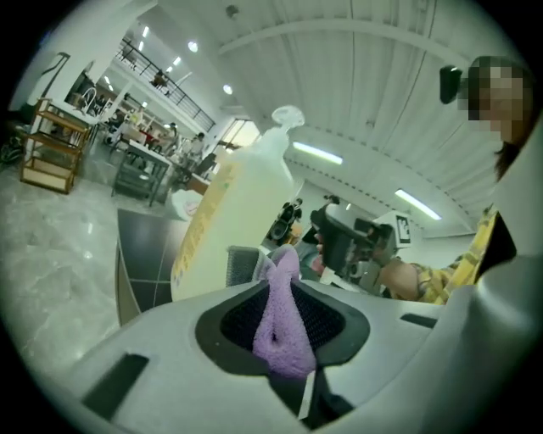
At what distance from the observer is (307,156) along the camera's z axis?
3.777 metres

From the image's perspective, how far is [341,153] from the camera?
2732 millimetres

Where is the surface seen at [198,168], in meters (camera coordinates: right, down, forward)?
(-1.852, -1.177, 2.686)

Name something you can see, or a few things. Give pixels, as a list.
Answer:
- cloth (284, 319)
- bottle (236, 215)

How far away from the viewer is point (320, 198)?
14.530 ft

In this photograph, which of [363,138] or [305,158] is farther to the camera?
[305,158]

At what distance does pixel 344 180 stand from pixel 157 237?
4.513 metres

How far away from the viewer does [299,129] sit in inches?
107.27

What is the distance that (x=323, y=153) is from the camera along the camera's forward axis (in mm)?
2503

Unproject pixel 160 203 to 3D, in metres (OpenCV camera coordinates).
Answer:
(-2.239, -0.280, 1.983)

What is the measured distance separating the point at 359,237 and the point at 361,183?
4.086 m

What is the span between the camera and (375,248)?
0.569ft

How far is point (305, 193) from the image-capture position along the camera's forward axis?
4.577 meters

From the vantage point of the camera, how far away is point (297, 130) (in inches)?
112.00

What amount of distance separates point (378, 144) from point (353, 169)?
3.967ft

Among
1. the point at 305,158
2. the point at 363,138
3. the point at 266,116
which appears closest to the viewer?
the point at 363,138

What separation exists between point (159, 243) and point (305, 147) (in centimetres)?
309.8
